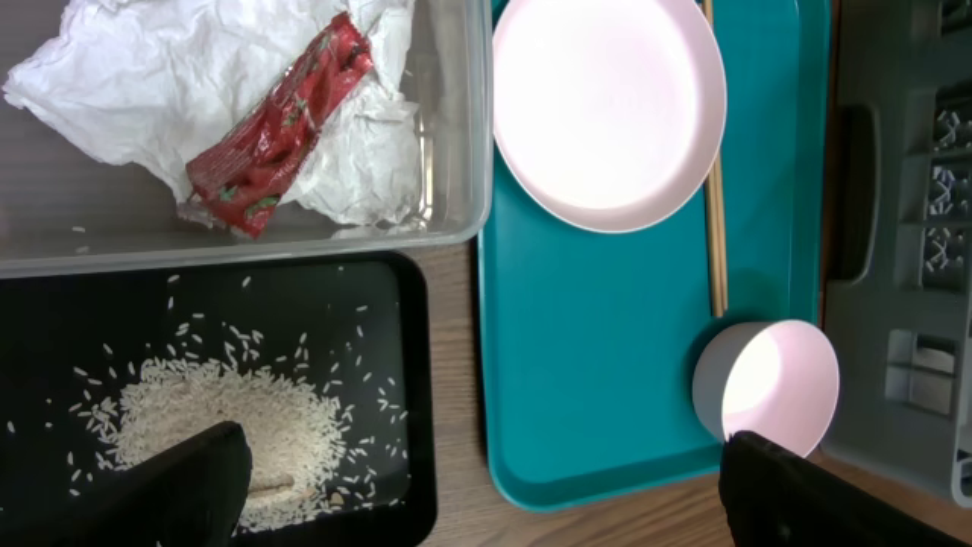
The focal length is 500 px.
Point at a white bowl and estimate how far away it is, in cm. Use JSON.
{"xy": [767, 374], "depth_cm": 41.7}
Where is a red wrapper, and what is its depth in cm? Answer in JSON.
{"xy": [245, 172], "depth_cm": 24.3}
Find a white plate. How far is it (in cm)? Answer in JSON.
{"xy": [609, 75], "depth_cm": 35.4}
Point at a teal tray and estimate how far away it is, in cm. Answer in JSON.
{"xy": [599, 327], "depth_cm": 37.4}
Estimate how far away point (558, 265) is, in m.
0.358
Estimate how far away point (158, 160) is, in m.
0.263
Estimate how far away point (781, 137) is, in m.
0.412
